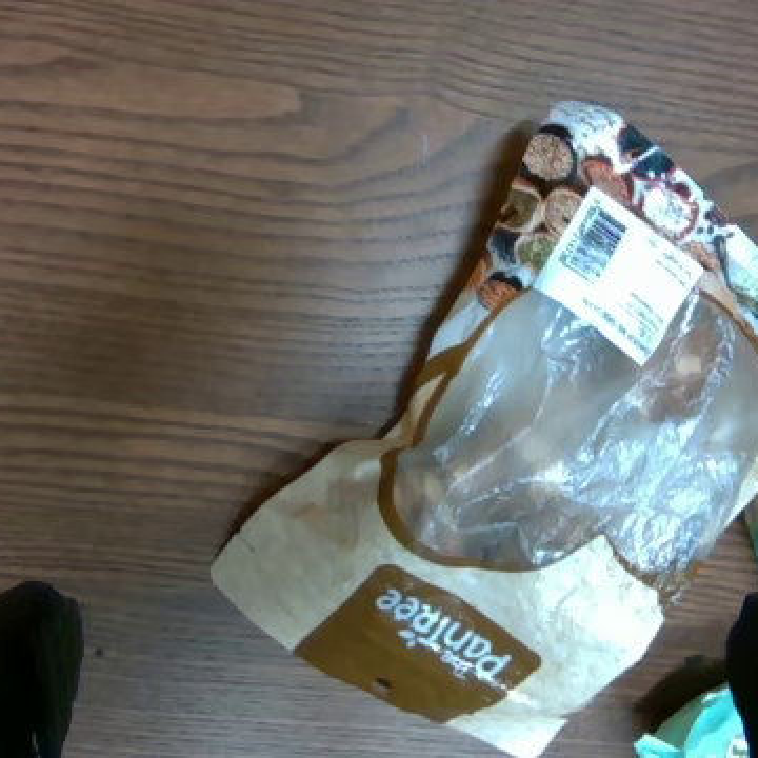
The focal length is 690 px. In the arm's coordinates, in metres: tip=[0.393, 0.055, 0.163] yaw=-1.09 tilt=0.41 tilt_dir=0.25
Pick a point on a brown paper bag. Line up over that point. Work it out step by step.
Brown paper bag: at (417, 620)
Spot straight below the gripper: (353, 452)
Gap right in the image ≈ 0.021 m
Gap up in the image ≈ -0.054 m
Image right, in the arm's axes = (cos(yaw), sin(yaw)) = (cos(-1.09), sin(-1.09)) = (0.462, -0.887)
Image up, in the arm's axes = (-sin(yaw), cos(yaw)) = (0.887, 0.462)
Move = gap right * image right + gap up * image up = 0.021 * (0.462, -0.887) + (-0.054) * (0.887, 0.462) = (-0.038, -0.044) m
Goal = tip + move = (0.393, 0.055) + (-0.038, -0.044) = (0.355, 0.011) m
Distance to move = sqrt((-0.038)^2 + (-0.044)^2) = 0.058 m
Lined up before the move (within 0.02 m)? 0.058 >= 0.02, so no
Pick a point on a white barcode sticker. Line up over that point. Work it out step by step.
White barcode sticker: at (617, 266)
Spot straight below the gripper: (353, 452)
Gap right in the image ≈ 0.083 m
Gap up in the image ≈ 0.065 m
Image right, in the arm's axes = (cos(yaw), sin(yaw)) = (cos(-1.09), sin(-1.09)) = (0.462, -0.887)
Image up, in the arm's axes = (-sin(yaw), cos(yaw)) = (0.887, 0.462)
Move = gap right * image right + gap up * image up = 0.083 * (0.462, -0.887) + 0.065 * (0.887, 0.462) = (0.096, -0.044) m
Goal = tip + move = (0.393, 0.055) + (0.096, -0.044) = (0.489, 0.011) m
Distance to move = sqrt(0.096^2 + (-0.044)^2) = 0.106 m
Lined up before the move (within 0.02 m)? 0.106 >= 0.02, so no
